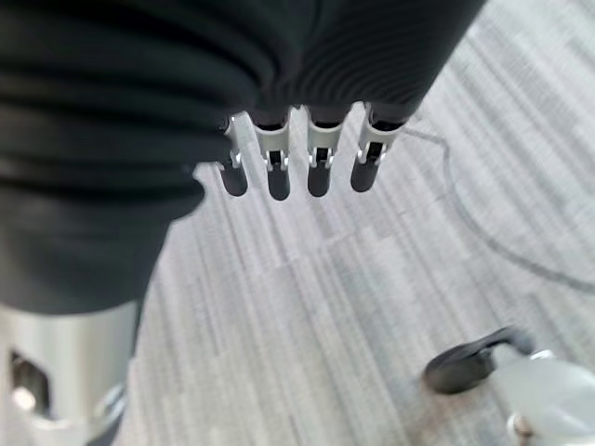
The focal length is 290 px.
Tell me how far into the scene the spot at (x=111, y=407) sits, measured from the camera.
about 66 mm
From where the camera sits, does the spot at (x=429, y=220) lie nearer than the spot at (x=378, y=66)?
no
Measure the spot at (x=430, y=356) to the spot at (x=403, y=138), straight line.
about 409 mm
camera to the spot at (x=403, y=138) distance pls
about 587 mm
So how far away from us is the spot at (x=402, y=307) in this picture?
about 521 mm
I'd like to know which is nearer the camera: the spot at (x=422, y=90) or the spot at (x=430, y=356).
the spot at (x=422, y=90)
